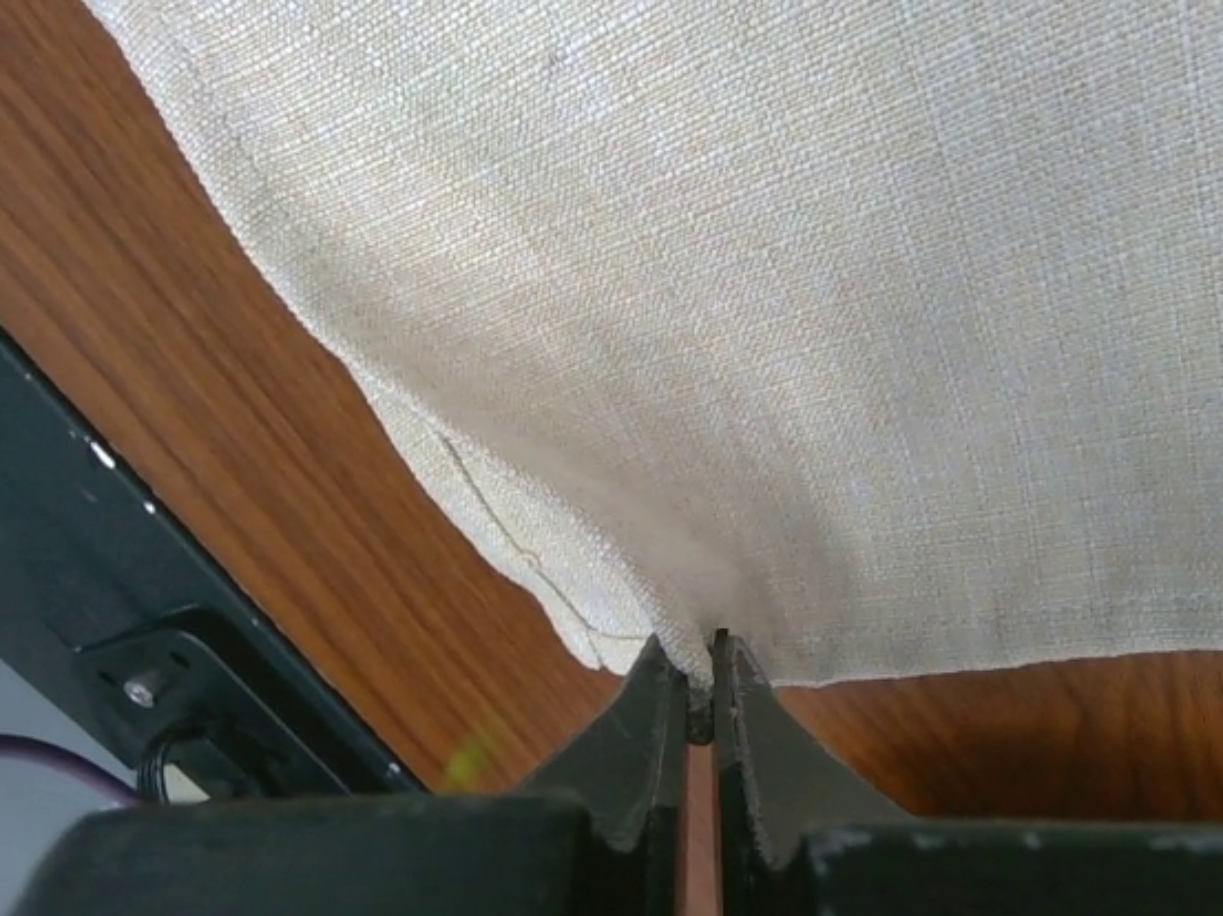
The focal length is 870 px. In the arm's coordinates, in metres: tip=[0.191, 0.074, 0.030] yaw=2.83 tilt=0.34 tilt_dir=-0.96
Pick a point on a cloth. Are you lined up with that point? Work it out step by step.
Cloth: at (872, 337)
Spot straight below the gripper: (725, 592)
Offset right in the image ≈ 0.021 m
Offset up in the image ≈ 0.049 m
Image right, in the arm's axes = (cos(yaw), sin(yaw)) = (cos(2.83), sin(2.83)) = (-0.952, 0.307)
Image up, in the arm's axes = (-sin(yaw), cos(yaw)) = (-0.307, -0.952)
Move = offset right × image right + offset up × image up = 0.021 × (-0.952, 0.307) + 0.049 × (-0.307, -0.952) = (-0.035, -0.040) m
Goal = tip + move = (0.191, 0.074) + (-0.035, -0.040) = (0.156, 0.034) m
Length of the move = √((-0.035)² + (-0.040)²) = 0.053 m
Lined up (within 0.02 m)? 0.053 ≥ 0.02, so no
